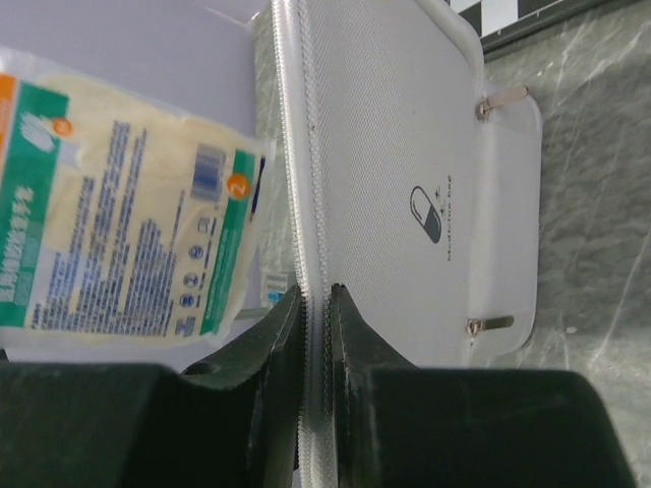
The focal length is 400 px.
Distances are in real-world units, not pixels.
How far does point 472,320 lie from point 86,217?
0.837ft

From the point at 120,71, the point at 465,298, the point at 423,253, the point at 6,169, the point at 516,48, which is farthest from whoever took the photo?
the point at 120,71

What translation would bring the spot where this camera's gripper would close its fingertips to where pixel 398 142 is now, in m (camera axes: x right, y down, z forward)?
(0.037, -0.067, 0.045)

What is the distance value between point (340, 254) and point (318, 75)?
0.214ft

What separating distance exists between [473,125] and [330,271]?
19.8 centimetres

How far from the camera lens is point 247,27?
0.858 m

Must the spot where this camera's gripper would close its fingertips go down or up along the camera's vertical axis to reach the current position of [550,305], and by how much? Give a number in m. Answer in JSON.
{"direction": "down", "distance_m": 0.037}

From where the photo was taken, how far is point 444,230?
0.240m

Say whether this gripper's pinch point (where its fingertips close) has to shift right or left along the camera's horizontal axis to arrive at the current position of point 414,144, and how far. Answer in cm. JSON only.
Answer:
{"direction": "right", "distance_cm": 4.8}

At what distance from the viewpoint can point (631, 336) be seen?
301 mm

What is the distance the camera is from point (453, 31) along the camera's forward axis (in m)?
0.239

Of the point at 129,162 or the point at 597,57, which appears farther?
the point at 597,57

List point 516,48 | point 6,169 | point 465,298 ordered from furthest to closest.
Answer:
point 516,48 > point 465,298 > point 6,169

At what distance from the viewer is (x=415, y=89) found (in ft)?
0.688

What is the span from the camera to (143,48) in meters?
0.736

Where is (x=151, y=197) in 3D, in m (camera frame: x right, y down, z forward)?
(-0.066, -0.016, 0.144)

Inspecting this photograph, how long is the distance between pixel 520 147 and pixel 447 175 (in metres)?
0.127

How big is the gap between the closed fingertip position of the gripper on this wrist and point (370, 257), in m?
0.033

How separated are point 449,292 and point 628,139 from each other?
0.193 m

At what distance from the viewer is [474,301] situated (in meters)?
0.297

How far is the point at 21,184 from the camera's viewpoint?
4.92 inches

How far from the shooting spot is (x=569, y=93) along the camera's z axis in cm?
33.5

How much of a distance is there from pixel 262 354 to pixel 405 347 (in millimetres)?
136

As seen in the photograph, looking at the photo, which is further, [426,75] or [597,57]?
[597,57]

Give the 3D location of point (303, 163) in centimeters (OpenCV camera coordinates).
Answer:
(-1.0, -2.6, 13.2)

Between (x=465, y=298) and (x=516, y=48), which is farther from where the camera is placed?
(x=516, y=48)

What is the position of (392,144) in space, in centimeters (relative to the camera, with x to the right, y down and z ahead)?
(2.8, -4.6, 18.9)
